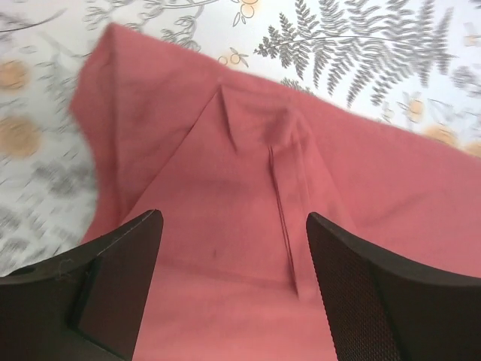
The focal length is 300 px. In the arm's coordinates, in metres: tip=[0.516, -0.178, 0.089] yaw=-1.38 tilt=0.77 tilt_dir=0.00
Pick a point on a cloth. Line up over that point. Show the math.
Cloth: at (236, 153)
Where the gripper would land: (216, 198)
Gap right in the image ≈ 0.014 m
Gap up in the image ≈ 0.031 m
Image right, in the arm's axes = (cos(yaw), sin(yaw)) = (cos(-1.38), sin(-1.38)) = (0.190, -0.982)
Image up, in the arm's axes = (-sin(yaw), cos(yaw)) = (0.982, 0.190)
Move = gap right × image right + gap up × image up = 0.014 × (0.190, -0.982) + 0.031 × (0.982, 0.190) = (0.033, -0.008) m
New position = tip + move = (0.516, -0.178) + (0.033, -0.008) = (0.549, -0.186) m
Length of the move = √(0.033² + (-0.008)²) = 0.034 m
Lined up before moving (within 0.02 m)? 0.034 ≥ 0.02, so no
